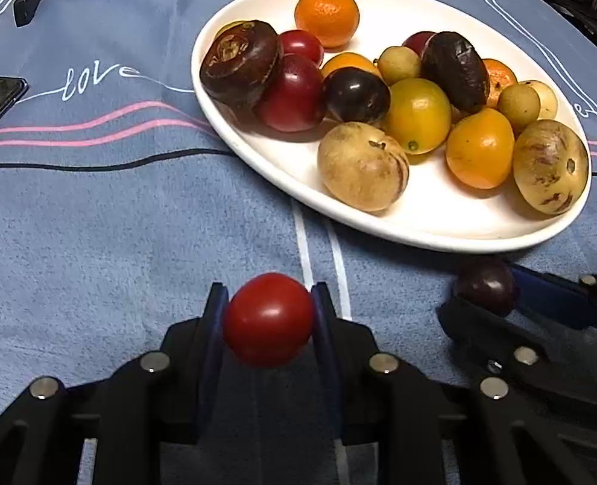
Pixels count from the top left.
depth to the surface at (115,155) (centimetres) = 17.2
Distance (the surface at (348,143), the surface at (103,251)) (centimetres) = 11.2
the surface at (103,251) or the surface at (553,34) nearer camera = surface at (103,251)
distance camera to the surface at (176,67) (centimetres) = 21.3
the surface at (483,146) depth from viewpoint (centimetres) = 15.8
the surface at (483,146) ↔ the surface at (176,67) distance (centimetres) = 19.1
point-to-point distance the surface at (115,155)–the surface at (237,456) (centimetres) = 15.3
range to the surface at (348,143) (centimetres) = 14.2
